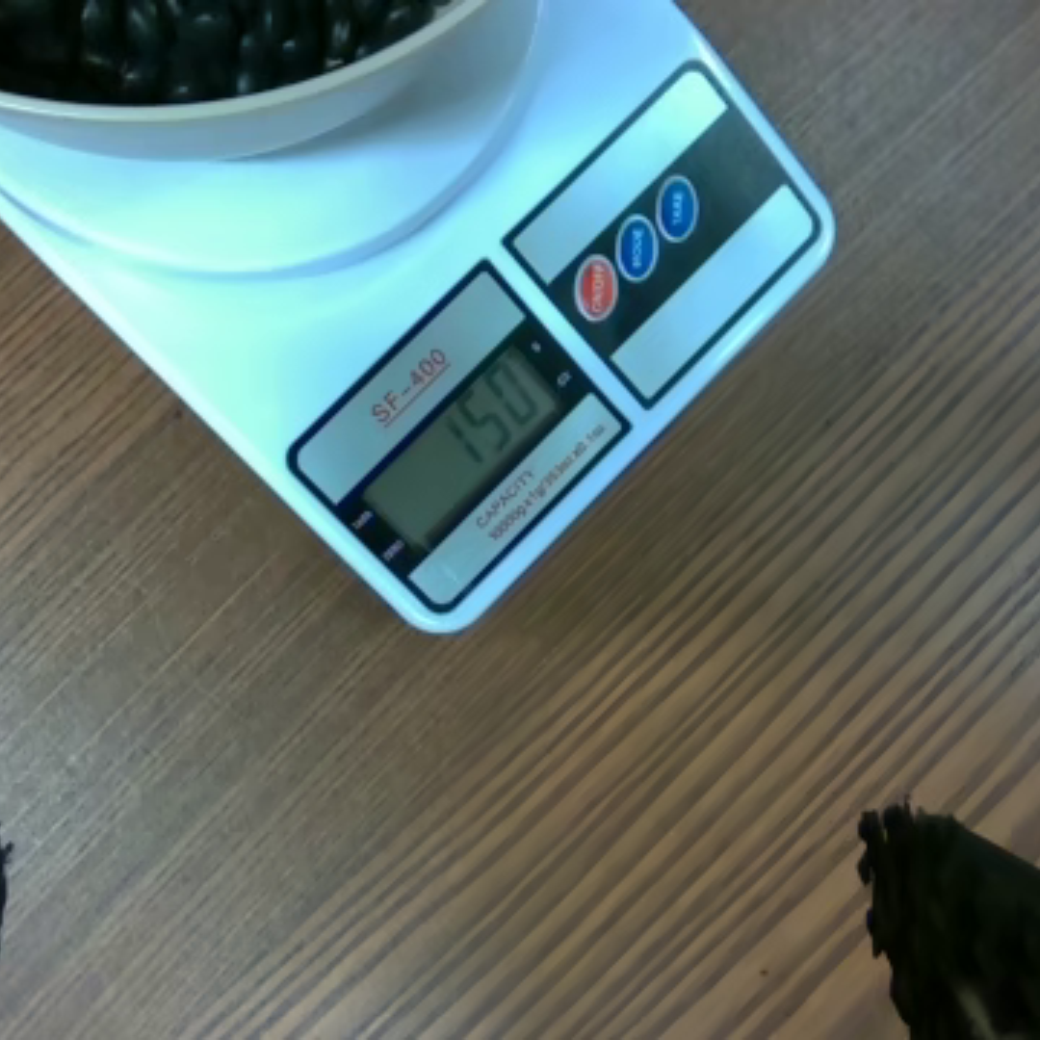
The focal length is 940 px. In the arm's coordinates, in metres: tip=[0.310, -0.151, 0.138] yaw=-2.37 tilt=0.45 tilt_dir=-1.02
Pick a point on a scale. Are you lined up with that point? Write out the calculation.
Scale: pixel (440, 299)
Going straight down, the gripper lands at: (394, 641)
Offset right in the image ~ 0.009 m
Offset up in the image ~ 0.084 m
Image right, in the arm's axes = (cos(yaw), sin(yaw)) = (cos(-2.37), sin(-2.37)) = (-0.717, -0.697)
Image up, in the arm's axes = (-sin(yaw), cos(yaw)) = (0.697, -0.717)
Move = offset right * image right + offset up * image up = 0.009 * (-0.717, -0.697) + 0.084 * (0.697, -0.717) = (0.052, -0.067) m
New position = tip + move = (0.310, -0.151) + (0.052, -0.067) = (0.362, -0.218) m
Length of the move = sqrt(0.052**2 + (-0.067)**2) = 0.085 m
Lined up (within 0.02 m)? 0.085 >= 0.02, so no
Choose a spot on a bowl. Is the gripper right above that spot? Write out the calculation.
Bowl: pixel (255, 125)
Going straight down, the gripper lands at: (394, 641)
Offset right in the image ~ -0.026 m
Offset up in the image ~ 0.094 m
Image right, in the arm's axes = (cos(yaw), sin(yaw)) = (cos(-2.37), sin(-2.37)) = (-0.717, -0.697)
Image up, in the arm's axes = (-sin(yaw), cos(yaw)) = (0.697, -0.717)
Move = offset right * image right + offset up * image up = -0.026 * (-0.717, -0.697) + 0.094 * (0.697, -0.717) = (0.084, -0.049) m
New position = tip + move = (0.310, -0.151) + (0.084, -0.049) = (0.394, -0.200) m
Length of the move = sqrt(0.084**2 + (-0.049)**2) = 0.097 m
Lined up (within 0.02 m)? 0.097 >= 0.02, so no
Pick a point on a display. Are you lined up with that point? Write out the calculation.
Display: pixel (478, 434)
Going straight down, the gripper lands at: (394, 641)
Offset right in the image ~ 0.019 m
Offset up in the image ~ 0.053 m
Image right, in the arm's axes = (cos(yaw), sin(yaw)) = (cos(-2.37), sin(-2.37)) = (-0.717, -0.697)
Image up, in the arm's axes = (-sin(yaw), cos(yaw)) = (0.697, -0.717)
Move = offset right * image right + offset up * image up = 0.019 * (-0.717, -0.697) + 0.053 * (0.697, -0.717) = (0.023, -0.051) m
New position = tip + move = (0.310, -0.151) + (0.023, -0.051) = (0.333, -0.202) m
Length of the move = sqrt(0.023**2 + (-0.051)**2) = 0.056 m
Lined up (within 0.02 m)? 0.056 >= 0.02, so no
